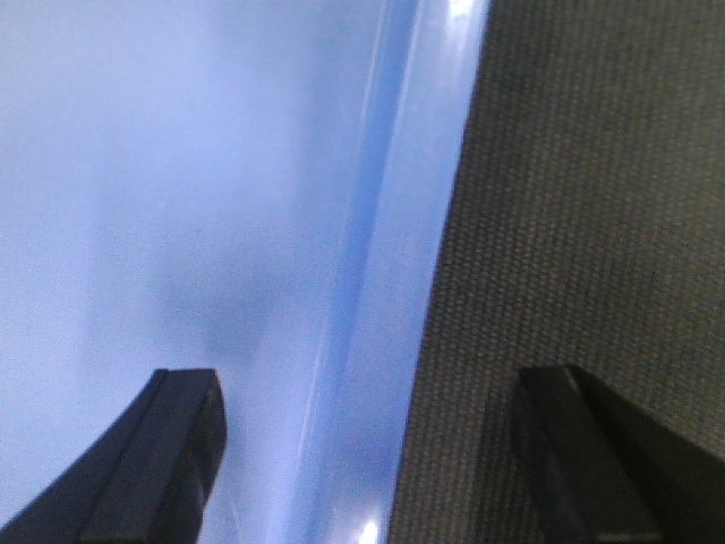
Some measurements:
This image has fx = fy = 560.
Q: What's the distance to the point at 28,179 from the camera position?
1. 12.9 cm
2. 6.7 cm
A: 1
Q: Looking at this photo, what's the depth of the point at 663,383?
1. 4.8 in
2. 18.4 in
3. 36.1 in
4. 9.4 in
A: 1
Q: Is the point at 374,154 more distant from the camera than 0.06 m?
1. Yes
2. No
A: 1
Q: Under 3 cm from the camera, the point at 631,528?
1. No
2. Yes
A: 1
